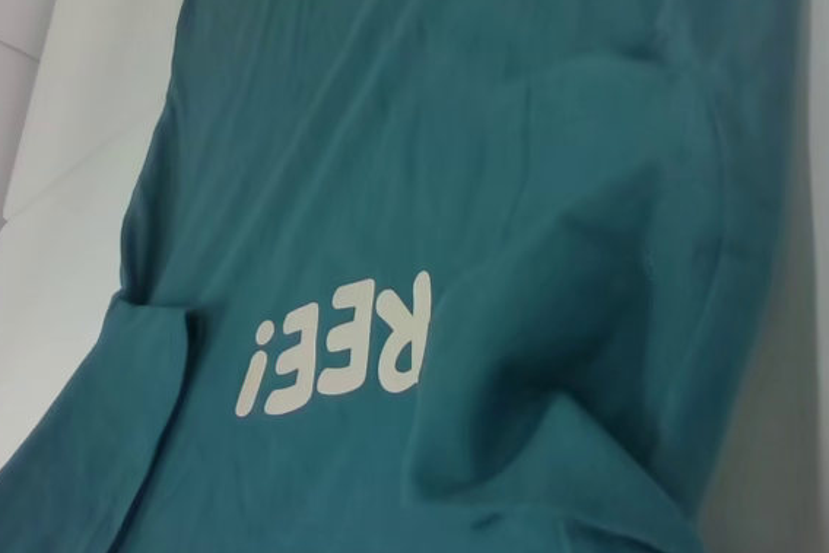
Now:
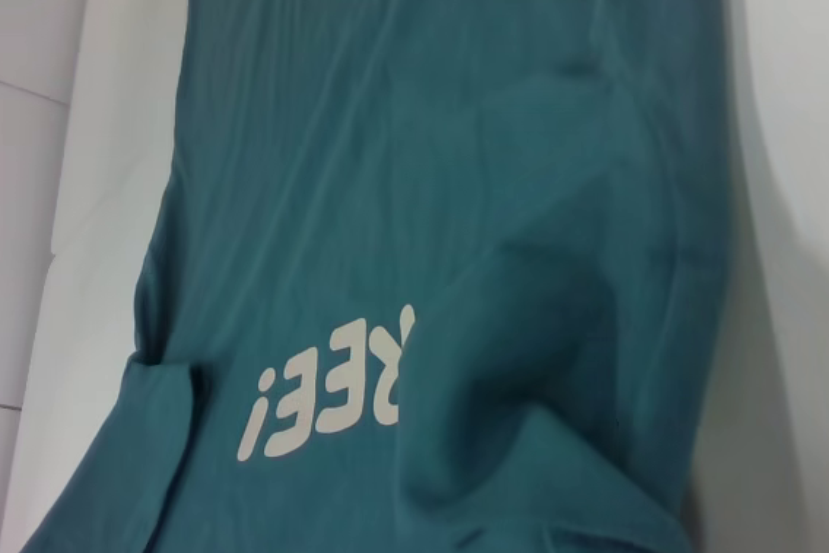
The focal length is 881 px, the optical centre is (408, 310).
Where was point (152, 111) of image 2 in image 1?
[133, 93]
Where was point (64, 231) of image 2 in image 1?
[21, 198]
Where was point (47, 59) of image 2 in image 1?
[20, 8]
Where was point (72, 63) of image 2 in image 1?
[46, 15]
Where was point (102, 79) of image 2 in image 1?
[79, 42]
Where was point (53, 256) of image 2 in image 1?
[5, 221]
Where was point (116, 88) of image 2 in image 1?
[93, 55]
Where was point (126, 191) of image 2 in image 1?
[95, 174]
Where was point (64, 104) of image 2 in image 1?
[34, 58]
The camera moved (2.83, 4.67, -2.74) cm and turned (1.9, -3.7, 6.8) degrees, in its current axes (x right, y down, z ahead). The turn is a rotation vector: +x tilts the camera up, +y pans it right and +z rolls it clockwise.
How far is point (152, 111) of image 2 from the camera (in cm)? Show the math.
Same point in image 1: (133, 93)
Lens distortion: small
With the camera's turn undone = (133, 93) rotated by (-1.9, 3.7, -6.8) degrees = (175, 157)
Shift in y = 157 - 111 = 46 px
Pixels from centre = 157 - 310 = -153 px
Depth = (focal length * move down - pixels from centre * move ahead) / shift = (881 * 4.67 - (-153) * (-2.74)) / 46 = (4114.27 - 419.22) / 46 = 3695.05 / 46 = 80.3 cm
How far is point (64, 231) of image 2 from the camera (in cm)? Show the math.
Same point in image 1: (21, 198)
Lens distortion: small
With the camera's turn undone = (21, 198) rotated by (-1.9, 3.7, -6.8) degrees = (80, 272)
Shift in y = 272 - 231 = 41 px
Pixels from centre = 272 - 310 = -38 px
Depth = (focal length * move down - pixels from centre * move ahead) / shift = (881 * 4.67 - (-38) * (-2.74)) / 41 = (4114.27 - 104.12) / 41 = 4010.15 / 41 = 97.8 cm
